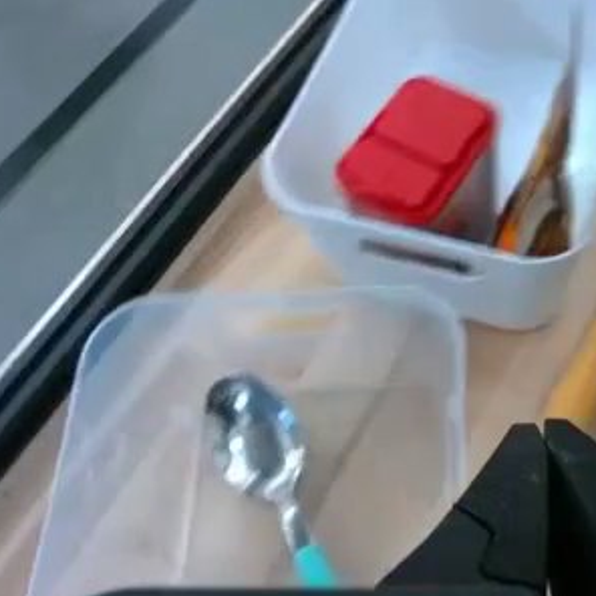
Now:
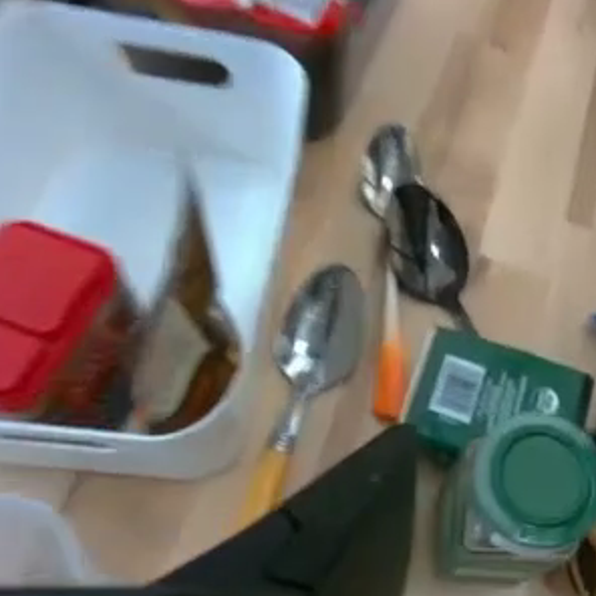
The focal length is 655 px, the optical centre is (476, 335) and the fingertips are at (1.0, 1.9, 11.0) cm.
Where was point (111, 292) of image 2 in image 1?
[488, 143]
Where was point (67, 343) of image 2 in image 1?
[458, 177]
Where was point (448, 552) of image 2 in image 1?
out of view
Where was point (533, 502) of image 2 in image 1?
out of view
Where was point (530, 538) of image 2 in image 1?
out of view
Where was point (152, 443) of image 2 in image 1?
[513, 269]
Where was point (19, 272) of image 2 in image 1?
[425, 115]
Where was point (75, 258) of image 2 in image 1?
[468, 109]
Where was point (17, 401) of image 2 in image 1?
[418, 219]
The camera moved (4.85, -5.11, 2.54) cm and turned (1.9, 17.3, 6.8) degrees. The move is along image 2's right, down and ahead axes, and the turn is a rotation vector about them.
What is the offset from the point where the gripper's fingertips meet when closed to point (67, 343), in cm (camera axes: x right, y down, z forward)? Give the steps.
In image 1: (458, 177)
Lens distortion: small
Without the rotation = (458, 177) rotated by (-1.9, -17.3, -6.8) degrees = (235, 207)
Parallax in x = 235 - 67 = 168 px
Pixels from centre = 235 - 476 = -241 px
Depth = (focal length * move right - pixels from centre * move ahead) / parallax = (655 * 4.85 - (-241) * 2.54) / 168 = (3176.75 - (-612.14)) / 168 = 3788.89 / 168 = 22.6 cm
Right of the camera: about -14.3 cm
Down from the camera: about 0.3 cm
Offset = (right, down, depth) - fingertips = (-14.3, 0.3, 22.6) - (1.0, 1.9, 11.0) = (-15.3, -1.6, 11.6) cm
Between the fingers? no
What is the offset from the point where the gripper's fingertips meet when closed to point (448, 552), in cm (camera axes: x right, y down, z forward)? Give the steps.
In image 1: out of view, so can't triangulate
Depth: about 25.5 cm
Right of the camera = (x - centre x) * depth / focal length = (448 - 476) * 25.5 / 655 = -1.1 cm
Down from the camera = (y - centre y) * depth / focal length = (552 - 335) * 25.5 / 655 = 8.4 cm
Offset = (right, down, depth) - fingertips = (-1.1, 8.4, 25.5) - (1.0, 1.9, 11.0) = (-2.1, 6.5, 14.5) cm
Between the fingers? no
